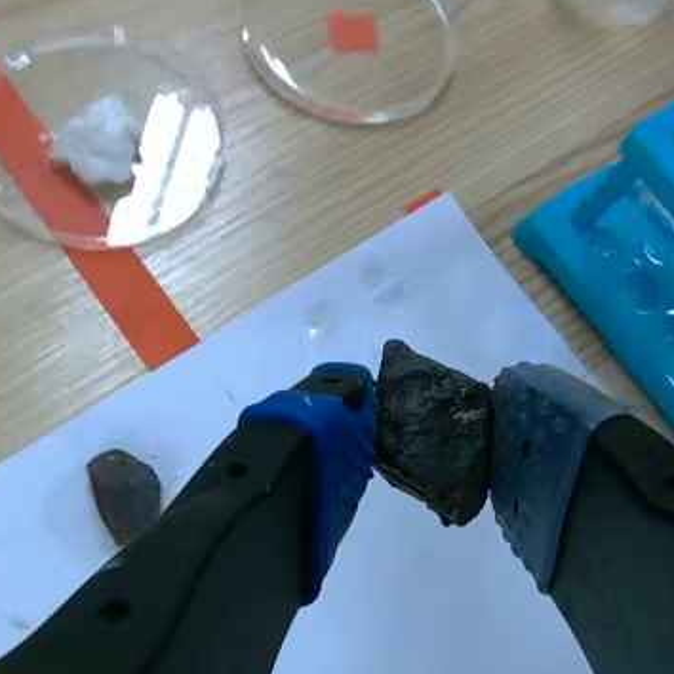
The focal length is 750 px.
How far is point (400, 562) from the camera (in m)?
0.242
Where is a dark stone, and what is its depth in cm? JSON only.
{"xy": [433, 412], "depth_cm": 14.4}
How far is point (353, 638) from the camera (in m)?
0.231
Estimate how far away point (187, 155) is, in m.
0.273
